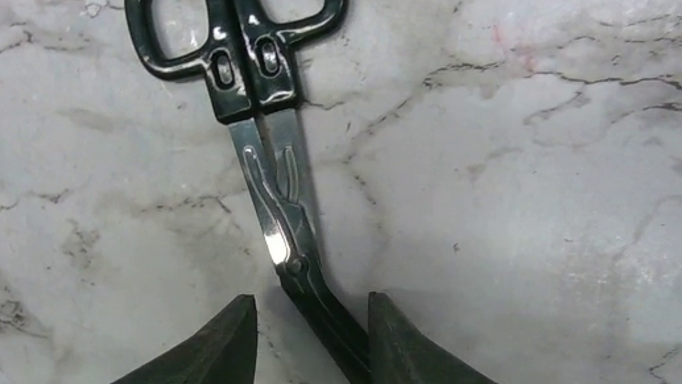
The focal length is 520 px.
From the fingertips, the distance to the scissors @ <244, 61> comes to 0.071 metres.
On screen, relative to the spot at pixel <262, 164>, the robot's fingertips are lower.
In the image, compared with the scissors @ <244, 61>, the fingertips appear lower.
